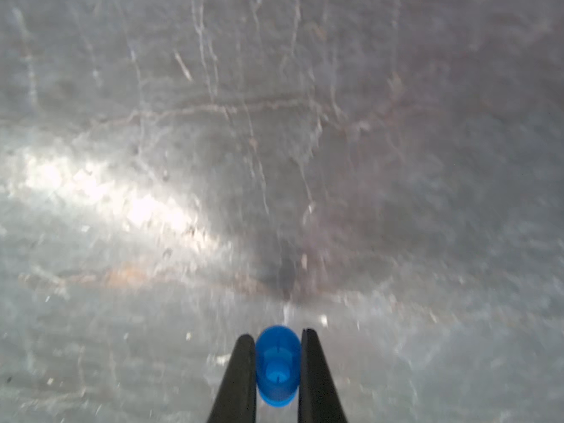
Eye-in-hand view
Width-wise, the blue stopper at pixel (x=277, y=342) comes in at 1.3 centimetres.
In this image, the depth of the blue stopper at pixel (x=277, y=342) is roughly 8.6 centimetres.
